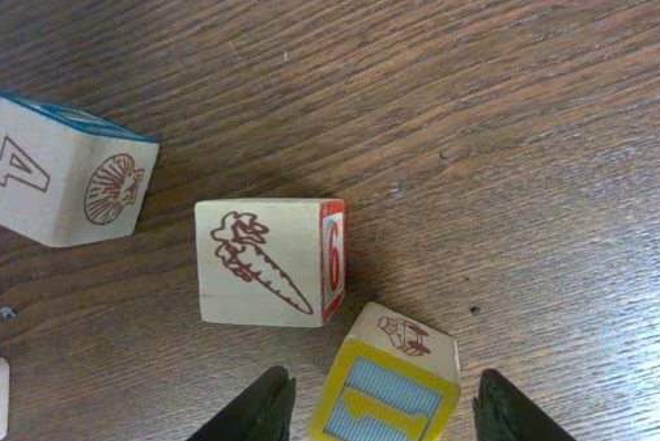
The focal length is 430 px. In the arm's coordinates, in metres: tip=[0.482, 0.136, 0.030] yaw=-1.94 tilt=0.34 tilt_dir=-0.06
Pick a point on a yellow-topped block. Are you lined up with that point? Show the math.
Yellow-topped block: pixel (392, 386)
Going straight down, the gripper lands at: (383, 379)
Error right in the image ~ 0.003 m
Error up in the image ~ -0.001 m
Image right, in the arm's axes = (cos(yaw), sin(yaw)) = (cos(-1.94), sin(-1.94)) = (-0.361, -0.933)
Image up, in the arm's axes = (-sin(yaw), cos(yaw)) = (0.933, -0.361)
Move = error right * image right + error up * image up = 0.003 * (-0.361, -0.933) + (-0.001) * (0.933, -0.361) = (-0.002, -0.002) m
Goal = tip + move = (0.482, 0.136) + (-0.002, -0.002) = (0.480, 0.134) m
Length of the move = sqrt((-0.002)**2 + (-0.002)**2) = 0.003 m
Lined up (within 0.02 m)? 0.003 < 0.02, so yes
